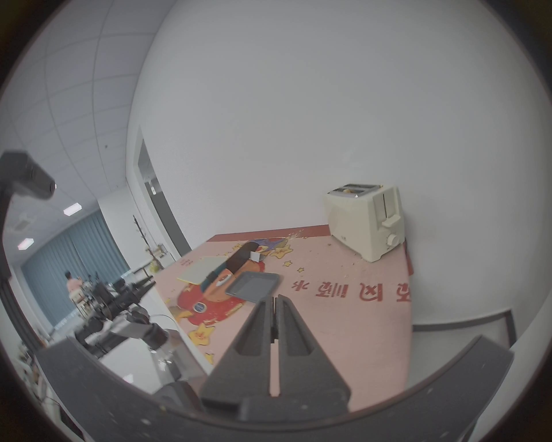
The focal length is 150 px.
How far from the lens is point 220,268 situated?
467mm

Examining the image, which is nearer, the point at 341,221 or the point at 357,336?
the point at 357,336

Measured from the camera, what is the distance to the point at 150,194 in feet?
8.05

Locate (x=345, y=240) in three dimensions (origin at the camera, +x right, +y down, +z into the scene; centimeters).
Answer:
(20.8, 5.9, 41.0)

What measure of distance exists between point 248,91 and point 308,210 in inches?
23.00

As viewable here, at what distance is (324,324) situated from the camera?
232mm

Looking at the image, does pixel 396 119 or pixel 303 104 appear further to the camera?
pixel 303 104

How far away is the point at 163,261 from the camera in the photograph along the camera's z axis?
8.738 feet

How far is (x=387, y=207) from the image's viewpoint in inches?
11.60

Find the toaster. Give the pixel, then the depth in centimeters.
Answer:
(365,220), 29.6 centimeters

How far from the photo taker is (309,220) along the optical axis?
0.65 metres

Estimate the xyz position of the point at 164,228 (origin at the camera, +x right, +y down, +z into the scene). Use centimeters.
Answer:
(-225.7, 16.2, 258.1)

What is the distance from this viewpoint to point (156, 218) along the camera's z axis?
2.49 meters

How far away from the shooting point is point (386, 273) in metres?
0.27

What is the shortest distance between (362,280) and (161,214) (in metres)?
3.39

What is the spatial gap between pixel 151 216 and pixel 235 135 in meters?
3.01

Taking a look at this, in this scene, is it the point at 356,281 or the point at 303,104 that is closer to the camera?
the point at 356,281

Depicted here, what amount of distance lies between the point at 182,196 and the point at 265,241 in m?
1.02
